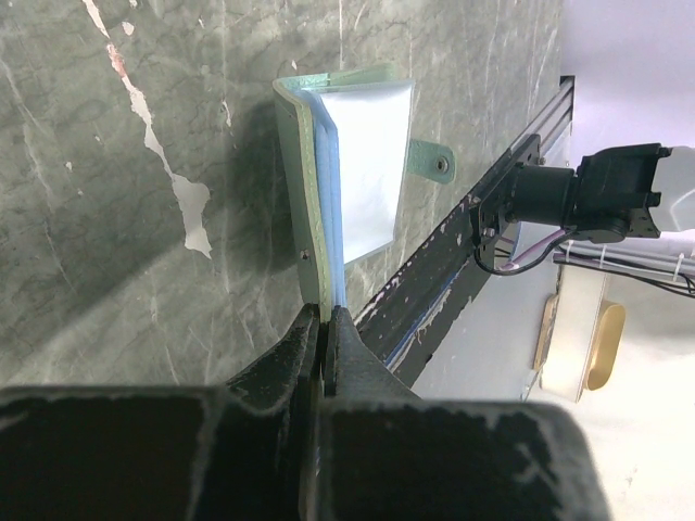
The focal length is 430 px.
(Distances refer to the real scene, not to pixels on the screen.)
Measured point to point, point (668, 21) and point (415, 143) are 20.3 inches apart.
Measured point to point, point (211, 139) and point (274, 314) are 3.8 inches apart.
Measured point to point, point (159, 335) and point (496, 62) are 15.4 inches apart.
